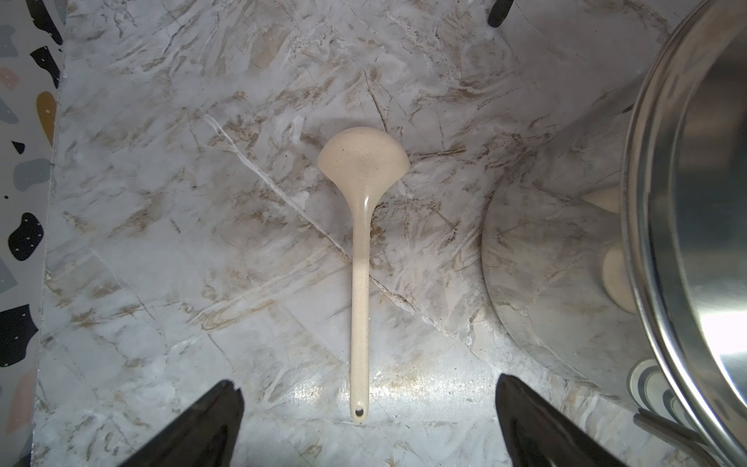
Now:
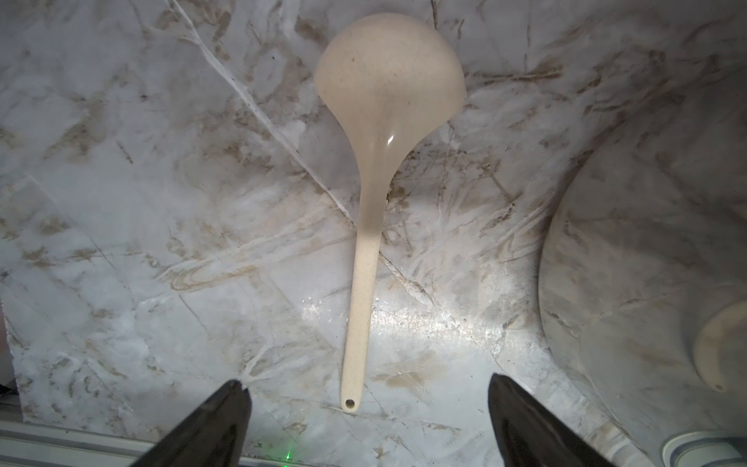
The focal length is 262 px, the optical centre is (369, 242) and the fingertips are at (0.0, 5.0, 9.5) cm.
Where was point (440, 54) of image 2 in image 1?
[391, 144]
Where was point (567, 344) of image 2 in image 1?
[522, 324]
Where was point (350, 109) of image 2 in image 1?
[342, 176]
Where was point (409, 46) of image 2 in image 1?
[373, 141]
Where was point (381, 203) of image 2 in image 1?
[367, 238]
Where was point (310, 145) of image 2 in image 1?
[313, 206]
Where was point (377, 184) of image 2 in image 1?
[363, 218]
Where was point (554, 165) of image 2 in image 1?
[475, 201]
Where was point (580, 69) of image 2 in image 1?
[475, 146]
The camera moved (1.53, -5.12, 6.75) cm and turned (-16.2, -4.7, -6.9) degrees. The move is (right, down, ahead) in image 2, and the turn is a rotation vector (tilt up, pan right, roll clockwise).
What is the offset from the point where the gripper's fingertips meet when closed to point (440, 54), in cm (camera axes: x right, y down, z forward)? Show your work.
In image 1: (391, 144)
Lens distortion: small
With the camera's turn undone = (391, 144) rotated by (16.2, 4.7, 6.9) degrees = (437, 50)
Shift in y = 50 - 54 = -4 px, too small to triangulate
Depth by eye ≈ 13.3 cm
Right of the camera ≈ 3.6 cm
Down from the camera ≈ -9.0 cm
From the fingertips = (right, down, depth) - fingertips = (3.6, -9.0, 13.3) - (0.0, 5.0, 9.5) = (3.6, -14.0, 3.8) cm
Would the fingertips close on that exact spot? no
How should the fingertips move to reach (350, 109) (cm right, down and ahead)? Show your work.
In image 1: (342, 176)
Lens distortion: small
With the camera's turn undone = (342, 176) rotated by (16.2, 4.7, 6.9) degrees = (376, 87)
Shift in x = 376 - 350 = 26 px
Pixels from centre = 376 - 369 = 7 px
Depth = (focal length × move right - pixels from centre × move ahead) / shift = (262 × 1.53 - 7 × 6.75) / 26 = (400.86 - 47.25) / 26 = 353.61 / 26 = 13.6 cm
Right of the camera ≈ -1.0 cm
Down from the camera ≈ -6.5 cm
From the fingertips = (right, down, depth) - fingertips = (-1.0, -6.5, 13.6) - (0.0, 5.0, 9.5) = (-1.0, -11.5, 4.1) cm
Would the fingertips close on that exact spot? no
